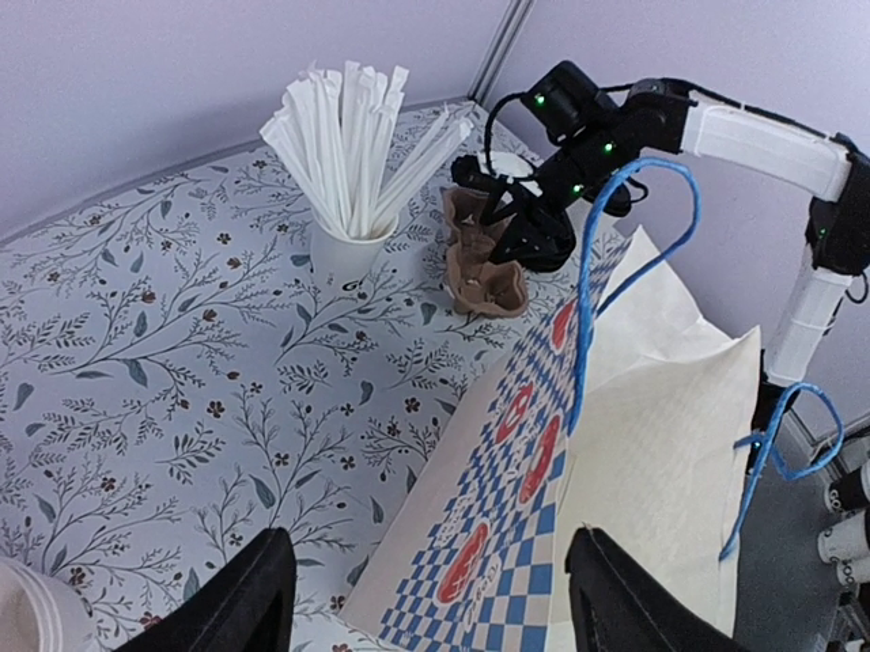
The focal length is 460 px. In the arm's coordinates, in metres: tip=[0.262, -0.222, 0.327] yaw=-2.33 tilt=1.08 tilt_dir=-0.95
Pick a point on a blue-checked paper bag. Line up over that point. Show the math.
Blue-checked paper bag: at (460, 573)
Where the gripper would land: (305, 581)
Error right in the image ≈ 0.065 m
Error up in the image ≈ 0.004 m
Image right, in the arm's axes = (cos(yaw), sin(yaw)) = (cos(-2.33), sin(-2.33)) = (-0.688, -0.725)
Image up, in the arm's axes = (-sin(yaw), cos(yaw)) = (0.725, -0.688)
Move = error right × image right + error up × image up = 0.065 × (-0.688, -0.725) + 0.004 × (0.725, -0.688) = (-0.042, -0.050) m
Goal = tip + move = (0.262, -0.222) + (-0.042, -0.050) = (0.220, -0.272) m
Length of the move = √((-0.042)² + (-0.050)²) = 0.065 m
Lined up to begin with (within 0.02 m)? 0.065 ≥ 0.02, so no
